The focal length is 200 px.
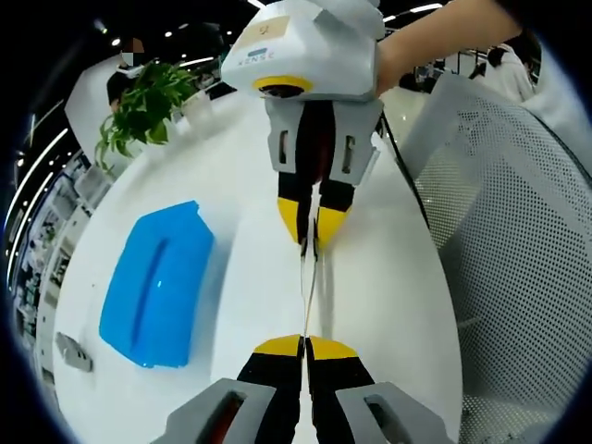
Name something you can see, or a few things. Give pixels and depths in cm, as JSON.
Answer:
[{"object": "tweezers", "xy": [308, 282], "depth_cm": 16.7}]

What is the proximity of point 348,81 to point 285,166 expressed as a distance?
86mm

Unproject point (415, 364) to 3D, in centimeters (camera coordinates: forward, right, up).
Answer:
(11.0, 8.3, -9.6)

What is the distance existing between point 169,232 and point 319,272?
0.21 metres

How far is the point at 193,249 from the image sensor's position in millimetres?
175

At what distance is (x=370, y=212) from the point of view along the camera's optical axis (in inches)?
7.94

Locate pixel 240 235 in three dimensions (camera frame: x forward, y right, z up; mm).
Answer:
(212, -76, 6)

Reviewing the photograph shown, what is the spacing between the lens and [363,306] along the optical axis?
147 millimetres

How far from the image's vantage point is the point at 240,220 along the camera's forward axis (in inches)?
8.88

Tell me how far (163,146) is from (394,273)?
0.67 metres

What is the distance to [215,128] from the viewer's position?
50.9 cm

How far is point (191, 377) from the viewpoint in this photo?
0.408ft

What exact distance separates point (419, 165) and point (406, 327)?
0.21 meters

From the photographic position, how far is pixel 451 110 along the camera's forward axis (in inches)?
6.03

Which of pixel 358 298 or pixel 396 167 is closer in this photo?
pixel 358 298

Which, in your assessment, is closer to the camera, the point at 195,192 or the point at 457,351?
the point at 457,351

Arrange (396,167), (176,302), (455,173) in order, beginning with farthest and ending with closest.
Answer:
(396,167) > (455,173) > (176,302)

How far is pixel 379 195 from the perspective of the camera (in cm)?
21.4
